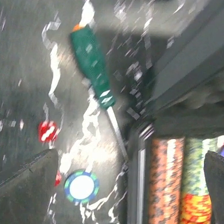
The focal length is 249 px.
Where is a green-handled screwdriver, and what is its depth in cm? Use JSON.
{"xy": [93, 67], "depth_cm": 25.1}
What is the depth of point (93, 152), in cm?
28.9
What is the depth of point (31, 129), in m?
0.265
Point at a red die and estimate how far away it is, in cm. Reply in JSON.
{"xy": [47, 131], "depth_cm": 27.0}
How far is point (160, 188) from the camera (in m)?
0.273
